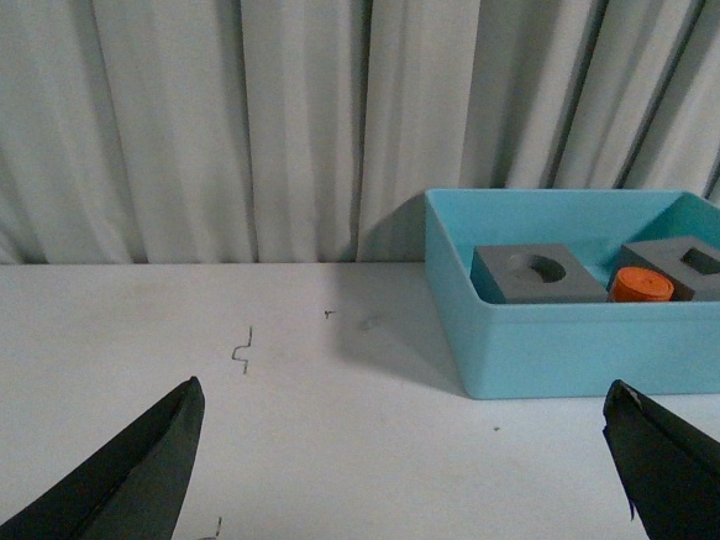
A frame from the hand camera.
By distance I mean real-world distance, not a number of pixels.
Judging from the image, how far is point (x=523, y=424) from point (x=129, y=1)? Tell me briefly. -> 500 millimeters or so.
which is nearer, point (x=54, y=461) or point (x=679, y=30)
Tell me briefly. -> Looks like point (x=54, y=461).
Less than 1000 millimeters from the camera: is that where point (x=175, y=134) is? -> Yep
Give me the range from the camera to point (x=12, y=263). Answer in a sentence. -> The depth is 596 millimeters.
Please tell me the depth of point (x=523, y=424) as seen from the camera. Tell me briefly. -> Approximately 401 millimeters.
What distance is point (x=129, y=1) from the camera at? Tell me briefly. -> About 438 millimeters.
